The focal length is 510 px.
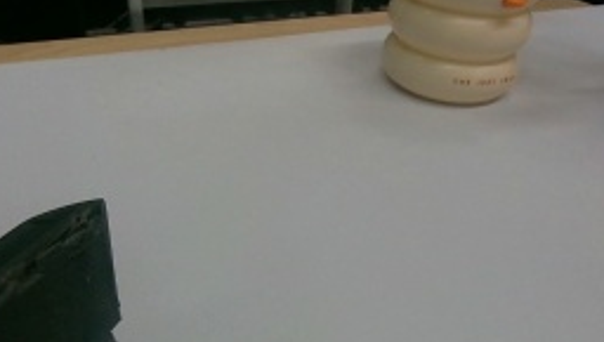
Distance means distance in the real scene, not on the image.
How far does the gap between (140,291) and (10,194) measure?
0.100 m

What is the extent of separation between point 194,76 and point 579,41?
382 mm

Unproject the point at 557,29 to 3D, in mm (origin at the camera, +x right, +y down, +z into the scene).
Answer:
(271, -149, 540)

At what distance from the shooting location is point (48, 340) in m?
0.069

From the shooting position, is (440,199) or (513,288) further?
(440,199)

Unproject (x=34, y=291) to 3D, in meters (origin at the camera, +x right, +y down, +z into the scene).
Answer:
(-0.035, 0.016, 0.067)

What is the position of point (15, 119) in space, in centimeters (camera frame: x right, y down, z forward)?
(-17.6, -3.2, 32.2)

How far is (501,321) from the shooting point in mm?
206

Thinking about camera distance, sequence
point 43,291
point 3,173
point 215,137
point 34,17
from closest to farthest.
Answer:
1. point 43,291
2. point 3,173
3. point 215,137
4. point 34,17

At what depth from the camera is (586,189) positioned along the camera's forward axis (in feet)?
0.955

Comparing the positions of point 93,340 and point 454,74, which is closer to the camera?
point 93,340

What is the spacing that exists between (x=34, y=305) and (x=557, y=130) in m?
0.356

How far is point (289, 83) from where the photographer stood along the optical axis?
1.267 feet

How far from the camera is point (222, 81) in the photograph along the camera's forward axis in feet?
1.253

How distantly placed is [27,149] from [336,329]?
0.680 feet

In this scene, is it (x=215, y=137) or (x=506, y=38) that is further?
(x=506, y=38)

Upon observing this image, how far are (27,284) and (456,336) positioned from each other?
172mm

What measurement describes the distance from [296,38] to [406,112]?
0.154m

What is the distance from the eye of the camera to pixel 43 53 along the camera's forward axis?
1.486ft

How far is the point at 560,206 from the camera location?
0.907ft

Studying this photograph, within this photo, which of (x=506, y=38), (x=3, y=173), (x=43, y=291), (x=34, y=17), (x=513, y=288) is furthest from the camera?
(x=34, y=17)

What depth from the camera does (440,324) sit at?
20.4 cm

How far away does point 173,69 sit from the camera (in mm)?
395
